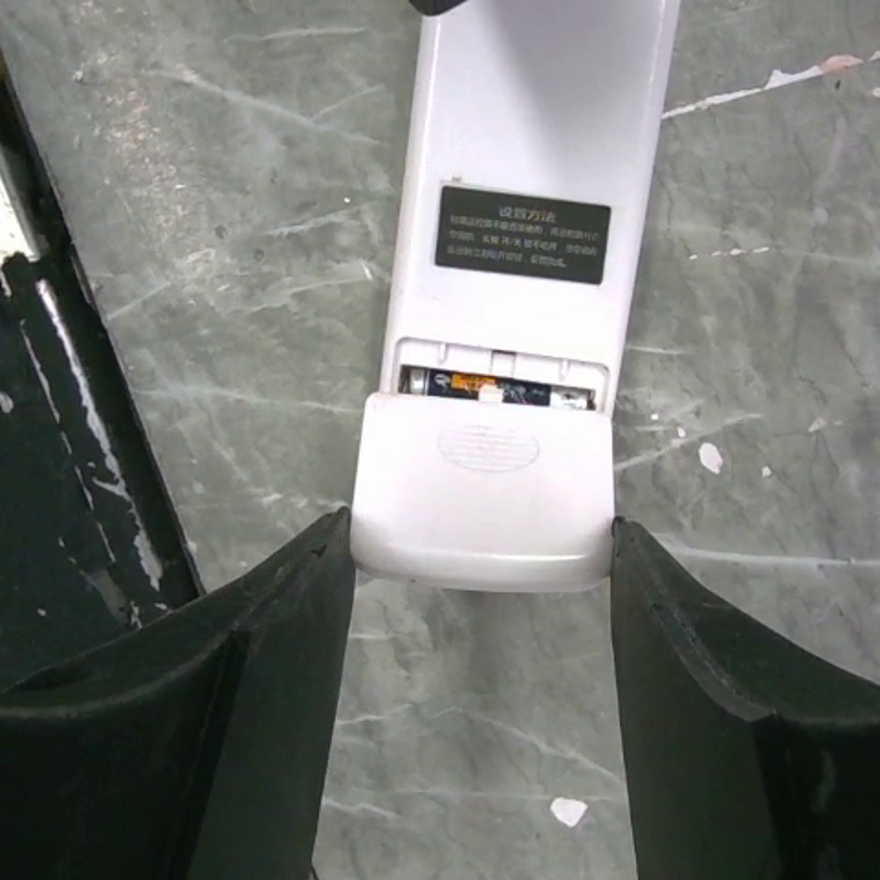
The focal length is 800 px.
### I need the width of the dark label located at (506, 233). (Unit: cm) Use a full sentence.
The real width of the dark label located at (506, 233) is roughly 1.6 centimeters.

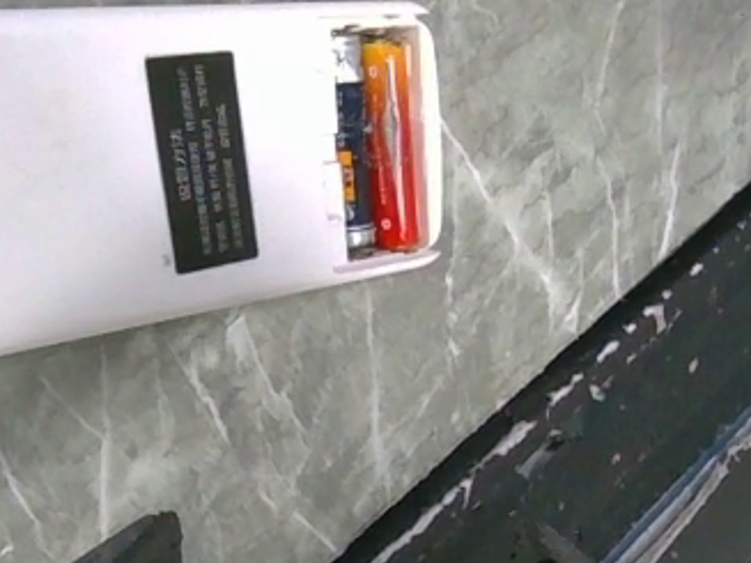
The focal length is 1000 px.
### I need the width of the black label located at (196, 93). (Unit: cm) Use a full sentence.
The real width of the black label located at (196, 93) is roughly 1.6 centimeters.

